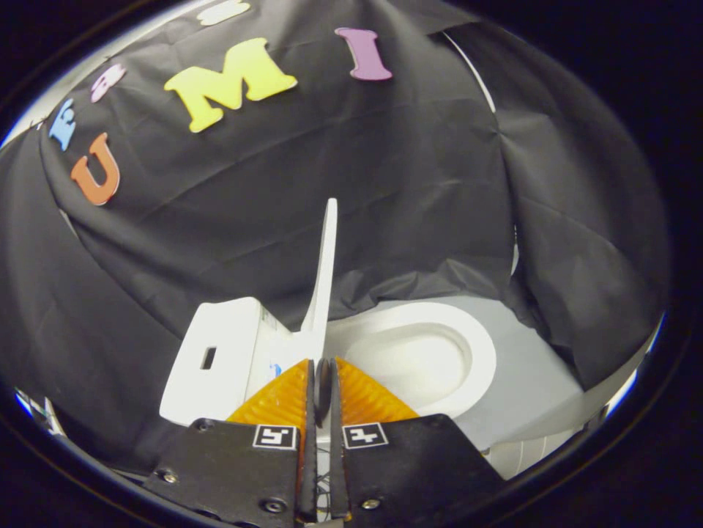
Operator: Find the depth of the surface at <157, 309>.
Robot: 91.1 cm.
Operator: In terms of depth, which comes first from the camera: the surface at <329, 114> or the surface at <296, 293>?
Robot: It looks like the surface at <329, 114> is nearer.
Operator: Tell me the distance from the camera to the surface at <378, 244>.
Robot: The surface at <378, 244> sits about 104.2 cm away.
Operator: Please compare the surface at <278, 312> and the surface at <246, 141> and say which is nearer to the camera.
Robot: The surface at <246, 141> is in front.
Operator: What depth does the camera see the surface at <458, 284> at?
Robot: That's 111.5 cm.
